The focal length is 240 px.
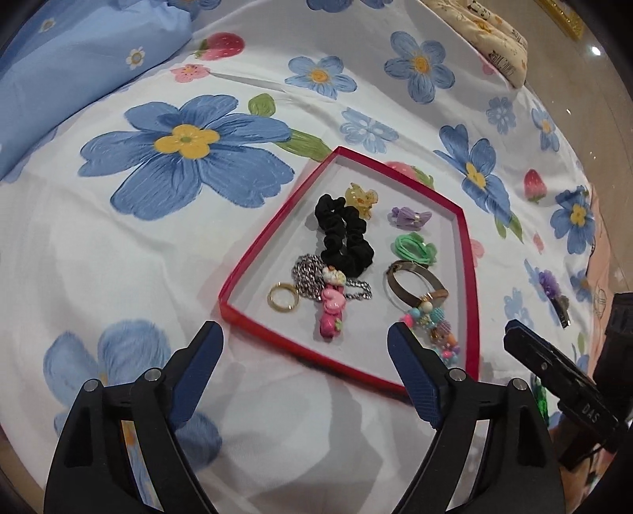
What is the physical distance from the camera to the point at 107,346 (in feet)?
0.31

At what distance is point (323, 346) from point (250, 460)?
10.1 cm

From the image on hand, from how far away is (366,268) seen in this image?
0.744ft

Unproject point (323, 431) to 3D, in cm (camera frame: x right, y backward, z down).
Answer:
(0.9, -10.5, 9.0)

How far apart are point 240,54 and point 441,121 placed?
1.560 feet

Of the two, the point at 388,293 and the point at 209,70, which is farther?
the point at 209,70

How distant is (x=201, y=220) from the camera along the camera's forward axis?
0.641 ft

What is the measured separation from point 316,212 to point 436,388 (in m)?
0.20

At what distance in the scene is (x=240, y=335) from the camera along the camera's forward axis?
155mm

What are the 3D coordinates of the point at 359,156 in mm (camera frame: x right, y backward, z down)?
(78, -325, -150)

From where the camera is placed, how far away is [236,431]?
91 millimetres

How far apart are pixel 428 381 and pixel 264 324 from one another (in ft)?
0.40

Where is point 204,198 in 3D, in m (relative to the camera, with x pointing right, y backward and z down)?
(-0.094, -0.210, -0.058)

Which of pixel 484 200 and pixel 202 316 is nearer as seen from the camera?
pixel 202 316

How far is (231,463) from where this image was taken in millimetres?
79

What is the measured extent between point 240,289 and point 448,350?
18.3 centimetres

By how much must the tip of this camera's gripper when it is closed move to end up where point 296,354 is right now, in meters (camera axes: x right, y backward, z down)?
(-0.006, -0.019, 0.026)

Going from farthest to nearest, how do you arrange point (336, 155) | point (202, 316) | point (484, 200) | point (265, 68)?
point (484, 200) → point (265, 68) → point (336, 155) → point (202, 316)

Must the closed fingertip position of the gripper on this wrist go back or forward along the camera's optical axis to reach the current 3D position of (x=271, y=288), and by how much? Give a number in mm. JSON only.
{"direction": "forward", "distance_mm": 57}

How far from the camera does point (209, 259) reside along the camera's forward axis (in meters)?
0.18

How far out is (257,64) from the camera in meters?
0.38

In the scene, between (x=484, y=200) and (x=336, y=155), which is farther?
(x=484, y=200)

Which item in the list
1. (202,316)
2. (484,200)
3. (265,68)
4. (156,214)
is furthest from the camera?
(484,200)

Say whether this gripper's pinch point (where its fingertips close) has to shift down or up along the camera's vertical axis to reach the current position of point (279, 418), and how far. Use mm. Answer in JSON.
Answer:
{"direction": "down", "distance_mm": 45}

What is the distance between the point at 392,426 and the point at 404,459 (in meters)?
0.03

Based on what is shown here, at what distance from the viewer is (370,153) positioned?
0.38 metres

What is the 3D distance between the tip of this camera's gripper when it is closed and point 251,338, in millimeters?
46
